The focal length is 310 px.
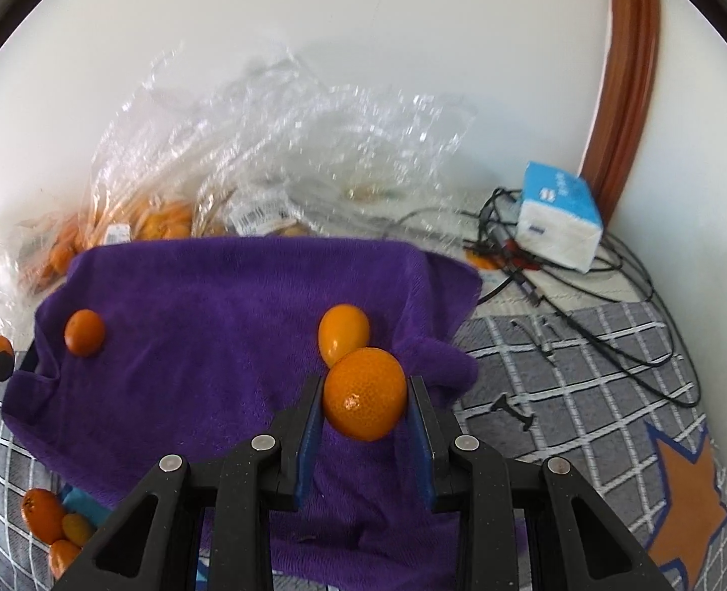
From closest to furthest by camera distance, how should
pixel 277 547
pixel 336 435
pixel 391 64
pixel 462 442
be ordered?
pixel 462 442, pixel 277 547, pixel 336 435, pixel 391 64

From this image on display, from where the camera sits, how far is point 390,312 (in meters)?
0.21

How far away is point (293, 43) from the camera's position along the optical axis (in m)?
0.24

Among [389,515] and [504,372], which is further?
[504,372]

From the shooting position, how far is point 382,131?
24.6cm

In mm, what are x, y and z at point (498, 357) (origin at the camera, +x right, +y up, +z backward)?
(91, -41, -192)

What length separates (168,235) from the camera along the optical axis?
0.860 ft

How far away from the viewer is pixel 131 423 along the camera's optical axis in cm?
15.1

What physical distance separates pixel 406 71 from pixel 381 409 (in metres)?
0.34

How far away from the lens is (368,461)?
14.8 cm

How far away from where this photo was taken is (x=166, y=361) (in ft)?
0.61

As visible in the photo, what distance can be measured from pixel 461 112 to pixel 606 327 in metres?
0.24

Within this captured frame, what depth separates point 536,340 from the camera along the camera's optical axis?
0.20 metres

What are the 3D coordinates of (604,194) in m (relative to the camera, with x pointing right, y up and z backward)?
(0.367, 0.158, -0.350)

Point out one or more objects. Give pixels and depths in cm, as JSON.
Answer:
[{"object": "small oval kumquat", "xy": [344, 334], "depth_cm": 17.7}, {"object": "purple towel", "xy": [218, 325], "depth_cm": 20.9}, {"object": "mandarin", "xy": [365, 393], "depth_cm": 10.0}, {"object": "tissue pack", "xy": [560, 220], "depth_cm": 24.5}]

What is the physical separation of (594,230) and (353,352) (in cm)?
26.4

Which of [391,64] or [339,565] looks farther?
[391,64]

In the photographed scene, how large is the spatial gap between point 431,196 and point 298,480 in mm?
290
